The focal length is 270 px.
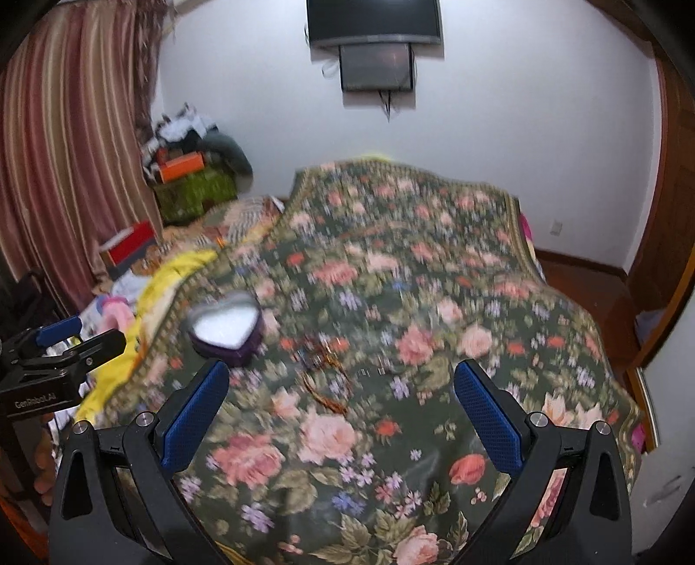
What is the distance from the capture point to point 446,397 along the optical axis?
0.691 feet

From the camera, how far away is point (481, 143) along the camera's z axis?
3.941 ft

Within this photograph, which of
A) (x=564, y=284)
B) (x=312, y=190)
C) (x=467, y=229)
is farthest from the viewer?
(x=564, y=284)

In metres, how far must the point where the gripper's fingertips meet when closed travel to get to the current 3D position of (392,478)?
0.12

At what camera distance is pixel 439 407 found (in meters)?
0.20

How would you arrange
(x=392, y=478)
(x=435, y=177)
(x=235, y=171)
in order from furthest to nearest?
(x=235, y=171)
(x=435, y=177)
(x=392, y=478)

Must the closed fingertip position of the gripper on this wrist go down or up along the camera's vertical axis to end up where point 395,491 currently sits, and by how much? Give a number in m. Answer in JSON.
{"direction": "down", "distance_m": 0.116}

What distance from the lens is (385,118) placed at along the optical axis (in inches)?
50.63

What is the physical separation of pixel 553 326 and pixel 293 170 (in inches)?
66.89

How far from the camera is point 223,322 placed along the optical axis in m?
0.31

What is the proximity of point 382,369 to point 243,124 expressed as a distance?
1.82 meters

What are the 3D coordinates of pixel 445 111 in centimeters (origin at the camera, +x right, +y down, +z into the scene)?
(58.9, -96.7, 115.8)

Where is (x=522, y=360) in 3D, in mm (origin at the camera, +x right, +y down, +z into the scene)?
(176, 69, 206)

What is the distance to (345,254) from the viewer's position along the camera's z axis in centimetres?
42.2

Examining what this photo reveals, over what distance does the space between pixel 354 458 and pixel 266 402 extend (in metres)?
0.10

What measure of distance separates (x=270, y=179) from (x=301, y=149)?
32.1cm

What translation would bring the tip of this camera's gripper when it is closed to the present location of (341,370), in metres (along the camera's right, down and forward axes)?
(0.002, 0.052, 0.151)

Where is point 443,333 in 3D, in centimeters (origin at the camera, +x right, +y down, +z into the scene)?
(12.3, 5.4, 29.7)

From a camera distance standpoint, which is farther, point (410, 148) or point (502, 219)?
point (410, 148)

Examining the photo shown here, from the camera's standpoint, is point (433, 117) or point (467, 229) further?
point (433, 117)

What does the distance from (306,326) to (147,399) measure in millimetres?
233

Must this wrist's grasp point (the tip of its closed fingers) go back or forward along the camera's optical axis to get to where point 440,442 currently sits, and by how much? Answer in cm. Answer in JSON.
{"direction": "forward", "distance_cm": 4.8}

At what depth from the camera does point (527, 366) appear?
197mm

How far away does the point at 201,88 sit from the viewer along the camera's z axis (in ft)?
4.40

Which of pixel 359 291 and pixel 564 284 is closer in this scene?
pixel 359 291

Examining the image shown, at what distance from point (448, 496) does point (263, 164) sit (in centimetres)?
189.0

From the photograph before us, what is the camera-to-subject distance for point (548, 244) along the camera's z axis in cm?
140.1
